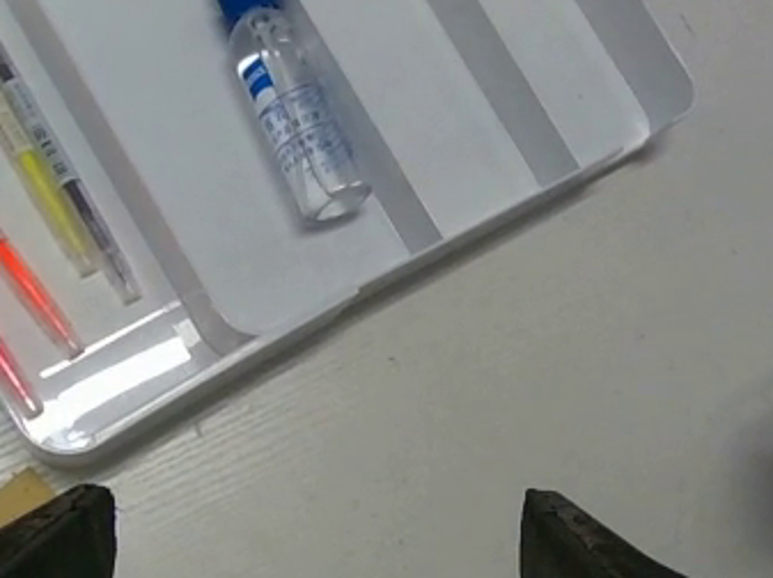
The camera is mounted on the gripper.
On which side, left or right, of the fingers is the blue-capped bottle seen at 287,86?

Pretty sure it's left.

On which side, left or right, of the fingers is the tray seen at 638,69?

Pretty sure it's right.

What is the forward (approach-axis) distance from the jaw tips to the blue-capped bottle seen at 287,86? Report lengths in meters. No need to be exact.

Roughly 0.26 m.

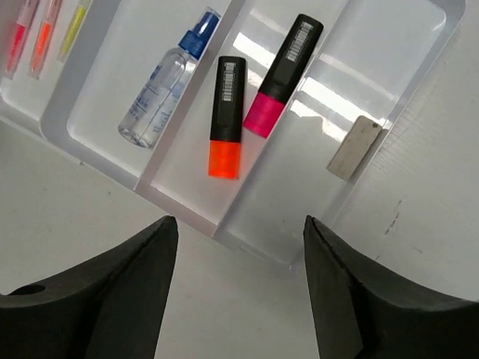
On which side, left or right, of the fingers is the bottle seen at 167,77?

Pretty sure it's left.

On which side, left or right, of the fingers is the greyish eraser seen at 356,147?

Pretty sure it's right.

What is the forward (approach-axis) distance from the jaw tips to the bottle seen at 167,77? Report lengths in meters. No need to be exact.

Roughly 0.18 m.

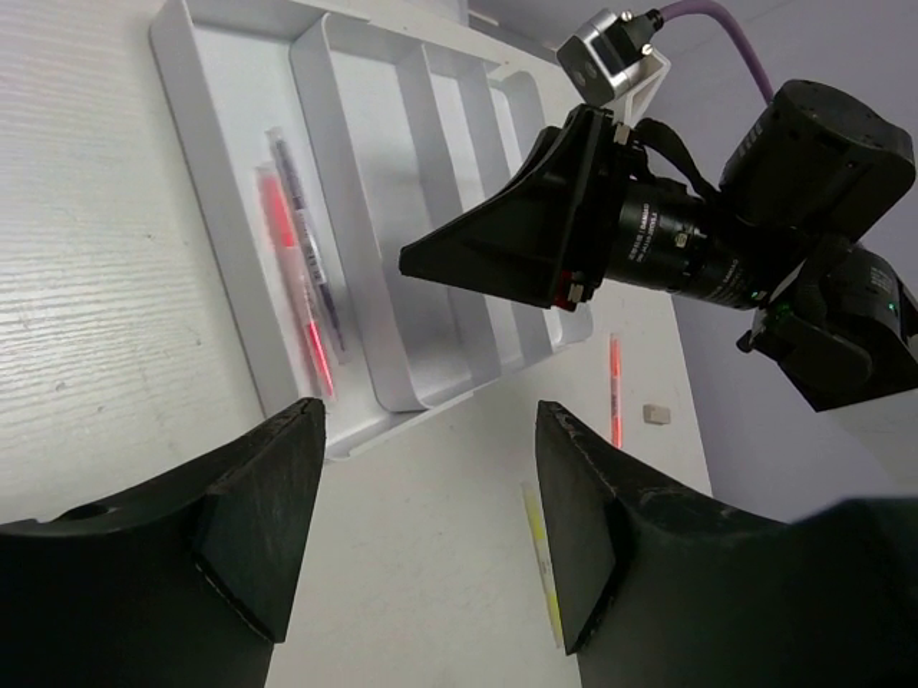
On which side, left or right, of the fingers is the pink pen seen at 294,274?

Pretty sure it's left.

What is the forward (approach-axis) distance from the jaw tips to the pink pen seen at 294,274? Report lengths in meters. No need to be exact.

Roughly 0.18 m.

